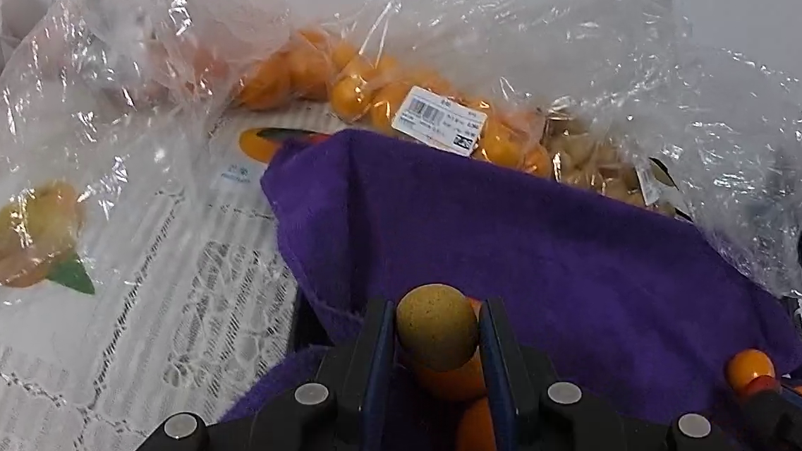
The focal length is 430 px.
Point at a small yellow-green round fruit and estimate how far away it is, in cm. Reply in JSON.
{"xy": [436, 323], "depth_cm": 11.1}
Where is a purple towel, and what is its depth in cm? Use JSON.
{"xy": [636, 310], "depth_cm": 23.9}
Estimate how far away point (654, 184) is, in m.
0.31
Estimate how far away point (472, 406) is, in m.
0.14
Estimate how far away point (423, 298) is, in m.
0.12
